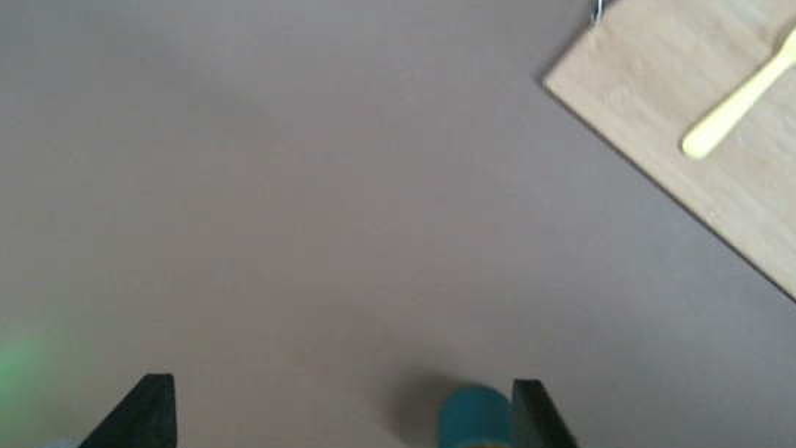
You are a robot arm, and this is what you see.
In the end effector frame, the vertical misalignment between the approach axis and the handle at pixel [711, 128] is 8.8 cm up.
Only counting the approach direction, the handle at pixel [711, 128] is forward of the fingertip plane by 31.8 cm.
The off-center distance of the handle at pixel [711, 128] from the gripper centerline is 28.5 cm to the right.
